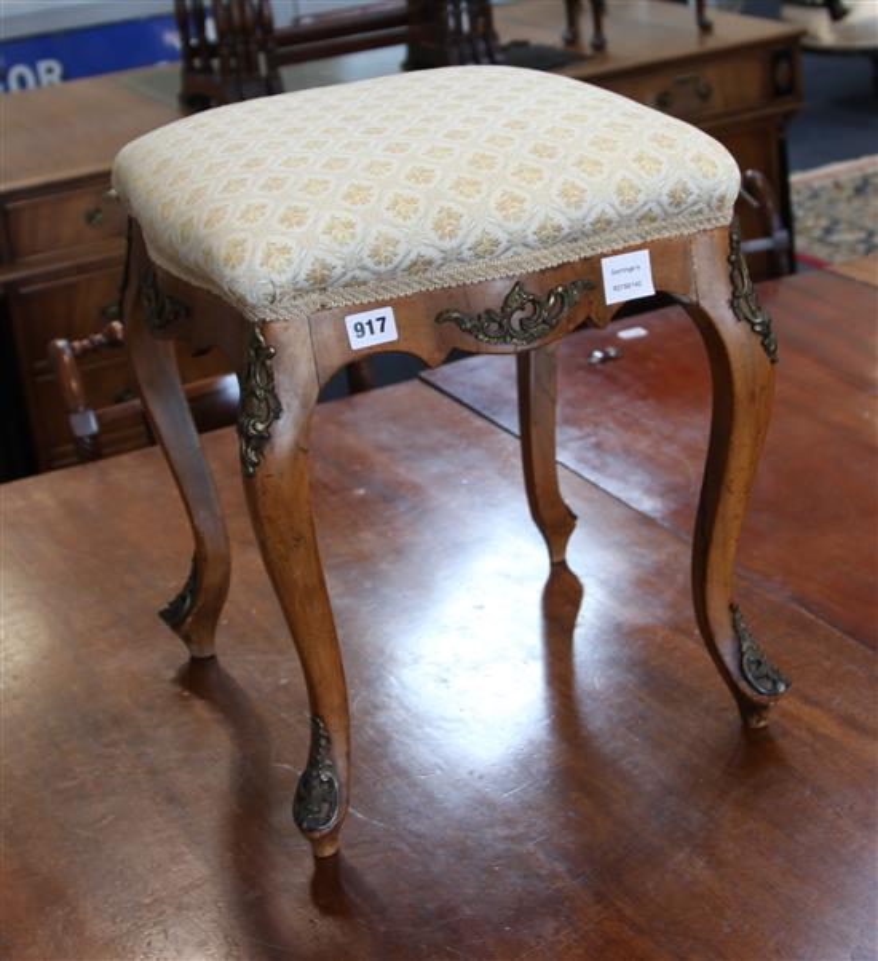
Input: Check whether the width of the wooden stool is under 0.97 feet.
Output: no
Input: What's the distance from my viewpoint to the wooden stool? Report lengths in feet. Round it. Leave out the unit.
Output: 6
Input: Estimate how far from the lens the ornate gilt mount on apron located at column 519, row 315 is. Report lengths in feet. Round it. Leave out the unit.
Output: 6
